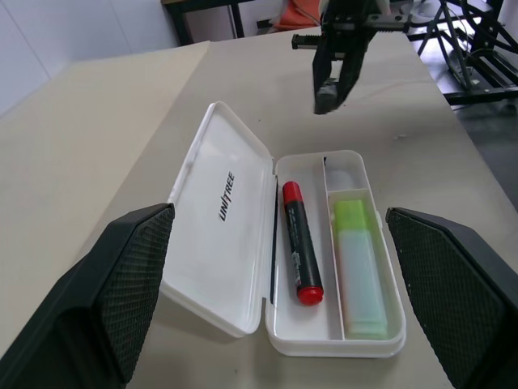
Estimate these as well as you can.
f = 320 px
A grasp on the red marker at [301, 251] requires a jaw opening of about seventeen millimetres.
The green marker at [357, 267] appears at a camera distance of two hundred thirty-three millimetres.
